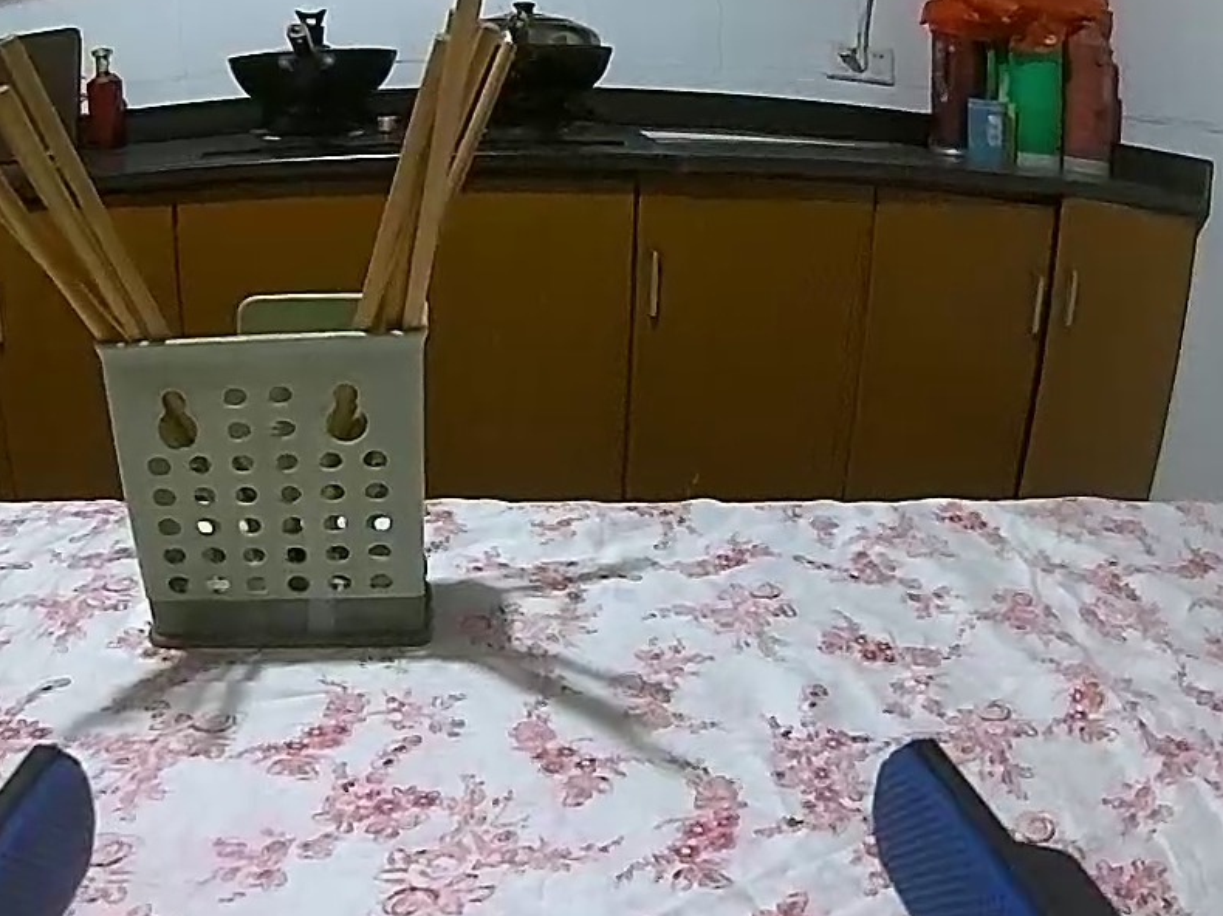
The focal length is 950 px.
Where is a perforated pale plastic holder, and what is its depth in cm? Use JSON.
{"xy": [273, 451], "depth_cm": 37.8}
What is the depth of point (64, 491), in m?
1.670
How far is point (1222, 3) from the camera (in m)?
1.247
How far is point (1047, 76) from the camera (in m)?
1.650
